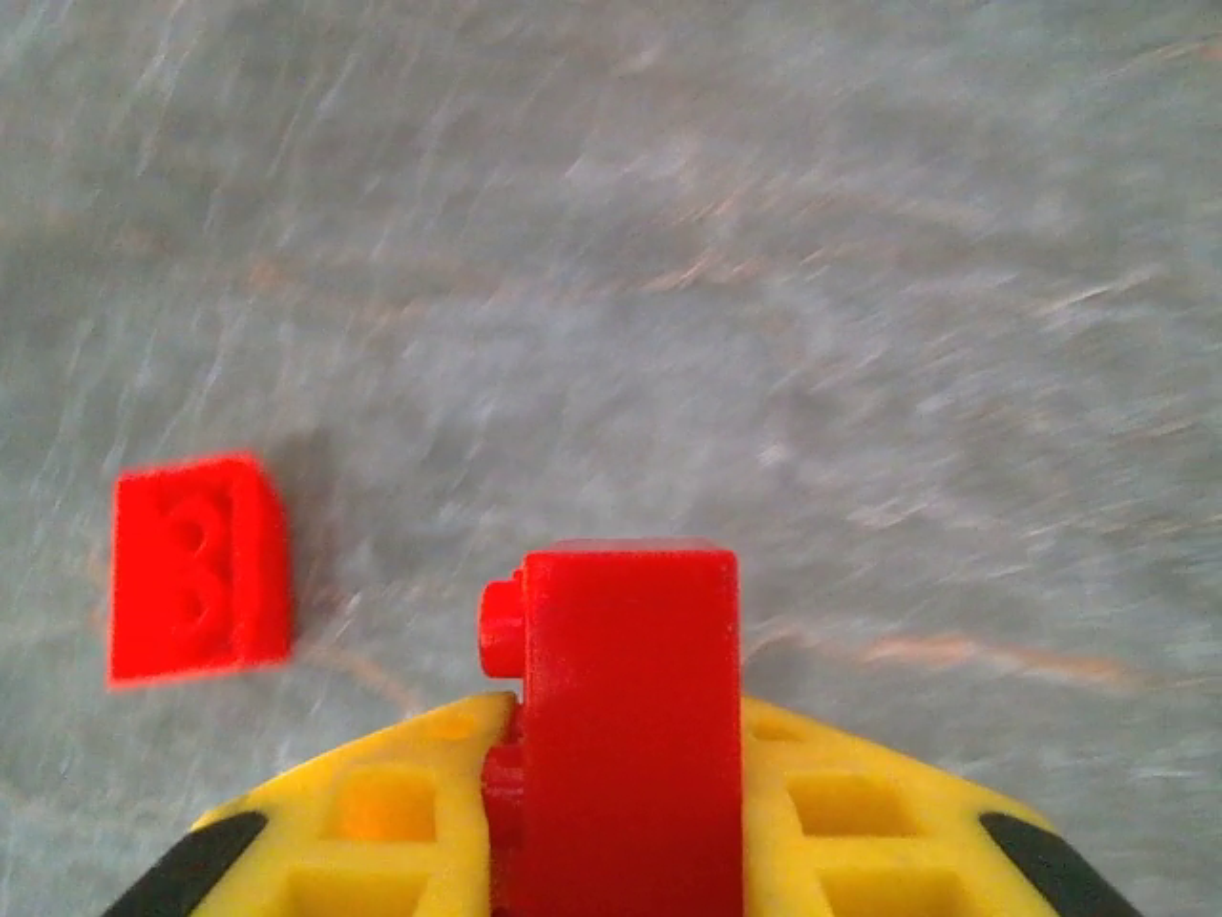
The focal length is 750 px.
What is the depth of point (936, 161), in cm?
19.4
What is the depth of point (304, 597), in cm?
18.4
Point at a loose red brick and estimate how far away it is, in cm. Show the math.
Location: (199, 568)
Opposite edges: (185, 463), (204, 674)
Apparent span = sqrt((204 - 185)**2 + (674 - 463)**2) = 212 px
Actual span ~ 4.8 cm
Distance from the camera = focal length * actual span / apparent span = 750 * 4.8 / 212 = 17.0 cm
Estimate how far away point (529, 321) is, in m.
0.20
